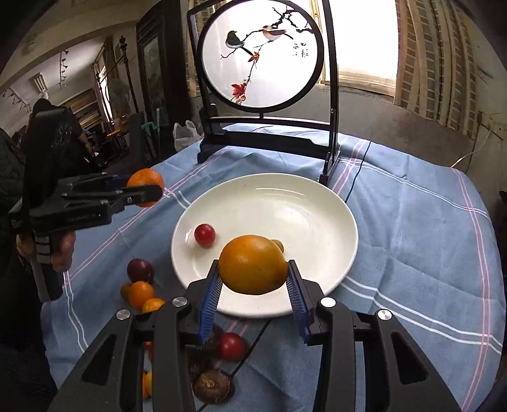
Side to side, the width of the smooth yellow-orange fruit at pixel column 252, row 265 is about 0.038 m.
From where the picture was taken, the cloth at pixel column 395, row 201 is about 0.303 m away.
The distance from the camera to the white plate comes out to 0.311 m.
